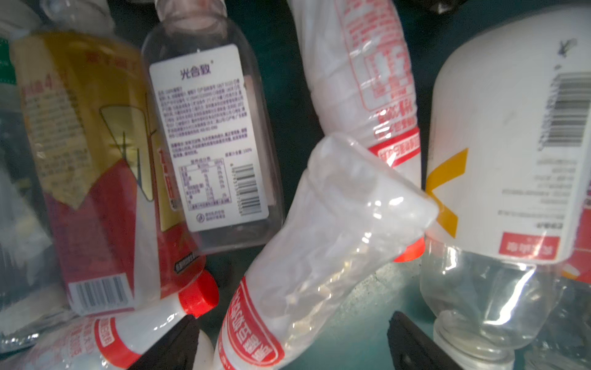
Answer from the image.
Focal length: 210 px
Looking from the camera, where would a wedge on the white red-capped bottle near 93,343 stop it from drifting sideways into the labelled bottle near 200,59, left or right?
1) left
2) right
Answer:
2
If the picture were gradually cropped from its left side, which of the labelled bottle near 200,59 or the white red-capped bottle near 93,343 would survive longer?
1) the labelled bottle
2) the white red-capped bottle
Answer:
1
